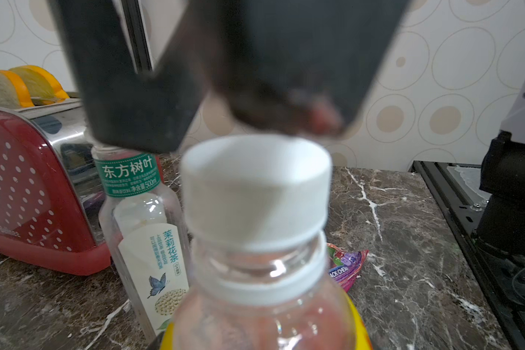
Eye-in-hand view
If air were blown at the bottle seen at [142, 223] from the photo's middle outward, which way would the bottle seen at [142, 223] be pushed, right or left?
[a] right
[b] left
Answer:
b
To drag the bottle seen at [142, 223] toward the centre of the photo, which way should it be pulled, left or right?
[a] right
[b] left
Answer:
a
